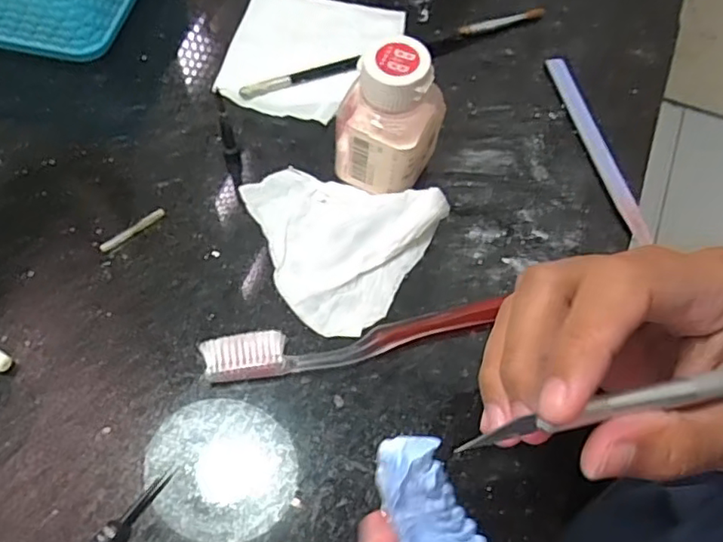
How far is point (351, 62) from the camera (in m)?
0.339
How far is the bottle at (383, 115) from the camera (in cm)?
28.2
